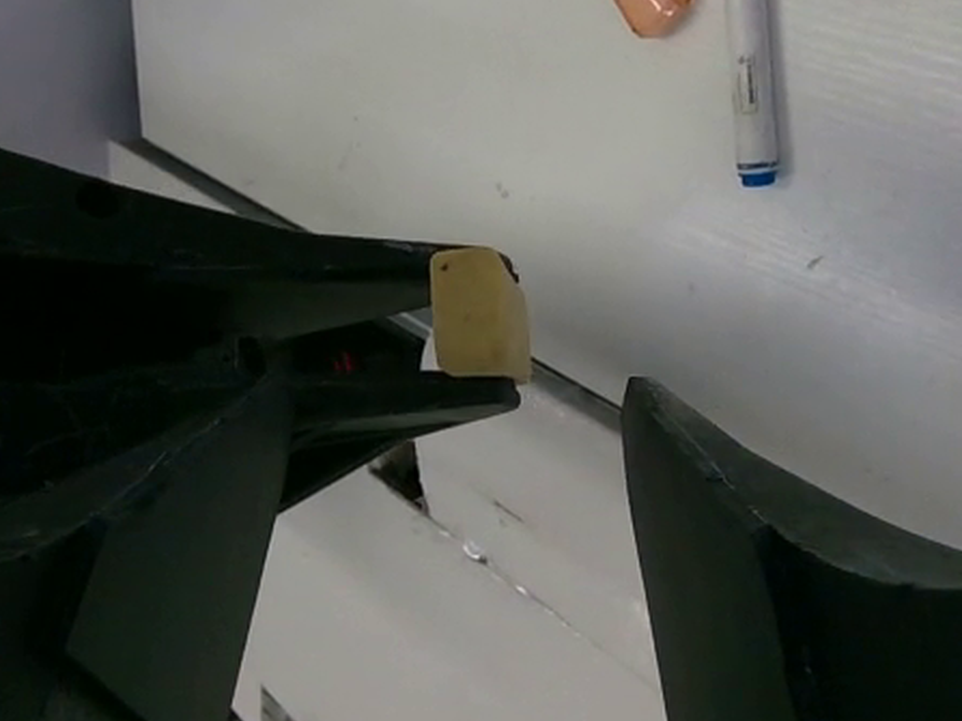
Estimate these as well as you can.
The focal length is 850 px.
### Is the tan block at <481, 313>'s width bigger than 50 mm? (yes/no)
No

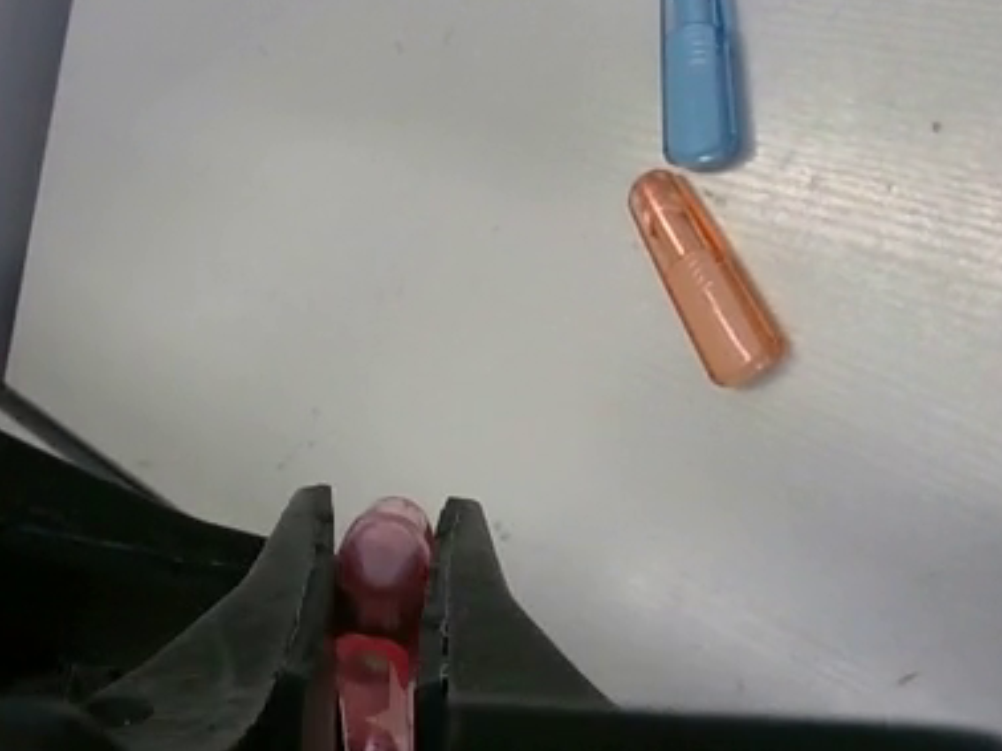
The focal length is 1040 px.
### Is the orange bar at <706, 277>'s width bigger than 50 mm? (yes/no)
No

